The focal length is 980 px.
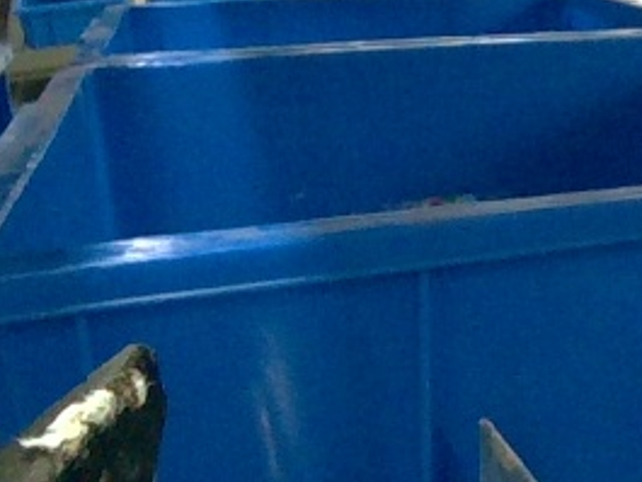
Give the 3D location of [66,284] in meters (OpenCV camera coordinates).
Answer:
(-0.068, 0.011, 0.281)

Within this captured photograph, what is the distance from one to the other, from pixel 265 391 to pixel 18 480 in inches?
8.95

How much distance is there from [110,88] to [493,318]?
35.9 cm

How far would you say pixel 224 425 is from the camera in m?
0.312

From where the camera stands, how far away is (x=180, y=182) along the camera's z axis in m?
0.628

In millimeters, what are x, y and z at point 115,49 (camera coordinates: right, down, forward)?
(-152, -145, 756)

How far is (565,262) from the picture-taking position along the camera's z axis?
0.308 meters

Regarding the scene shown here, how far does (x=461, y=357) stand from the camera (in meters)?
0.314

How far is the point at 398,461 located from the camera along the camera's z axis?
1.067 ft

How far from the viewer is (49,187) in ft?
1.356

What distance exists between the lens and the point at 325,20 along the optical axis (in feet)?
2.987

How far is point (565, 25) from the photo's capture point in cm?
92.2

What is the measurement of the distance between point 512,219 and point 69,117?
26.3 cm

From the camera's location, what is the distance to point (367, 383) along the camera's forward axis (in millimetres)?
313

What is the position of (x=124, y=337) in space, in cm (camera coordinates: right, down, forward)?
(-5.5, 2.7, 29.5)
